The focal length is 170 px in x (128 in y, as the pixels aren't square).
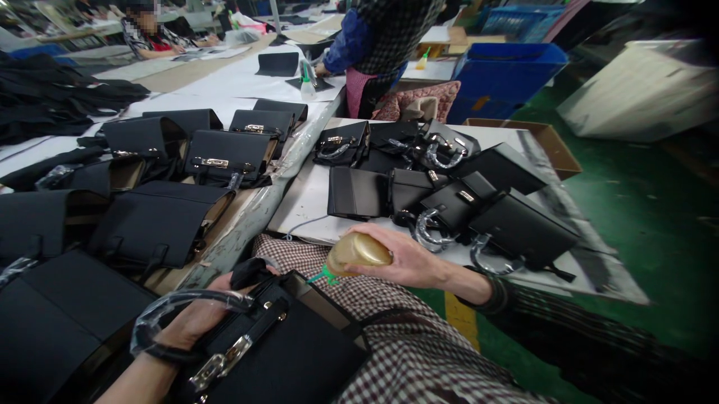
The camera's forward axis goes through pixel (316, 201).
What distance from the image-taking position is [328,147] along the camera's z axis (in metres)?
0.69

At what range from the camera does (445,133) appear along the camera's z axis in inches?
21.18

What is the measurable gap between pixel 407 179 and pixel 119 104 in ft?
4.41

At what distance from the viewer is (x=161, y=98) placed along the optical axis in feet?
2.90

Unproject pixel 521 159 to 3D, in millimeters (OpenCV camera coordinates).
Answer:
(611, -166, 518)

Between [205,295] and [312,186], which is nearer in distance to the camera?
[205,295]

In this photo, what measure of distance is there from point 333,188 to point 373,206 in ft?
0.44

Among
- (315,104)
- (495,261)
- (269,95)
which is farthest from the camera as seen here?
(269,95)

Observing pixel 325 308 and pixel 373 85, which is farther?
pixel 373 85

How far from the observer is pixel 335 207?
452 mm

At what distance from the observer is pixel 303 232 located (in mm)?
497

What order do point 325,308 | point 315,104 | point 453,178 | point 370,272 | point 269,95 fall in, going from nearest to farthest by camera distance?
point 370,272 → point 325,308 → point 453,178 → point 315,104 → point 269,95

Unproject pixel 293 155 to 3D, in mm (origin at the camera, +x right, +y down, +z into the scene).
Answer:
(-77, -193, 555)

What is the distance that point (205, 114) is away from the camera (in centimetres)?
51.5

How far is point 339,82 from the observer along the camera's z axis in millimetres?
853

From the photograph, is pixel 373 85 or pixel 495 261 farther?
pixel 373 85

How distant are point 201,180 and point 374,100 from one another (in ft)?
3.00

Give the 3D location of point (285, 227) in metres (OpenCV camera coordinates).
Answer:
(-0.095, 0.103, 0.511)

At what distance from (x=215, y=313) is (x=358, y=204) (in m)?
0.39

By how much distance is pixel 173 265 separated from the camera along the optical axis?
1.014 ft

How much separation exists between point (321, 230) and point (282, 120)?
0.46m

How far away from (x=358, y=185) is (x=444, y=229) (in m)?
0.28

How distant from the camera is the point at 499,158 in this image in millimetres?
520
